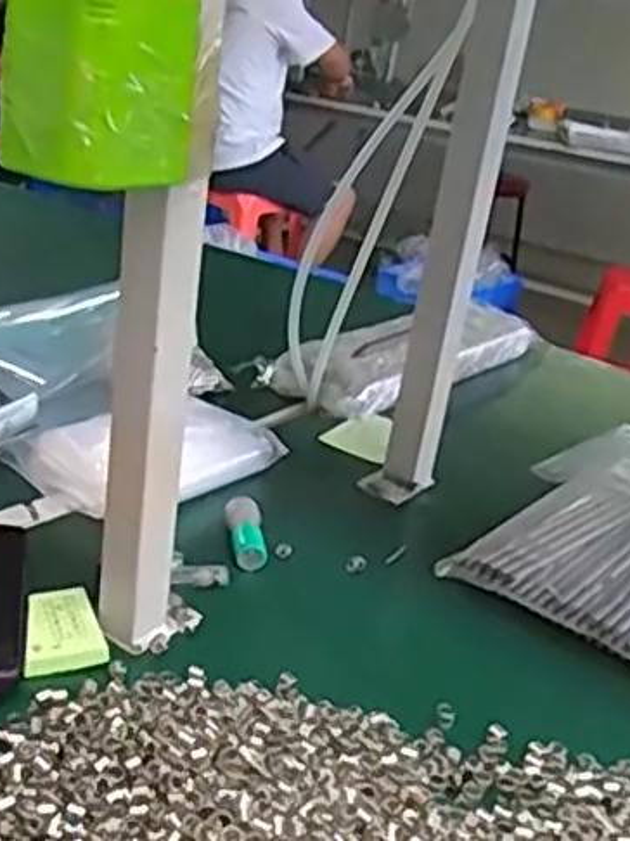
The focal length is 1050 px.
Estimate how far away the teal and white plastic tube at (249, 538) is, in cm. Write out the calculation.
Opposite edges: (239, 495), (253, 572)
True span ~ 5.4 cm
Span in pixels = sqrt((253 - 239)**2 + (572 - 495)**2) = 78 px
Distance from the camera = focal length * true span / span in pixels = 1050 * 5.4 / 78 = 72.7 cm
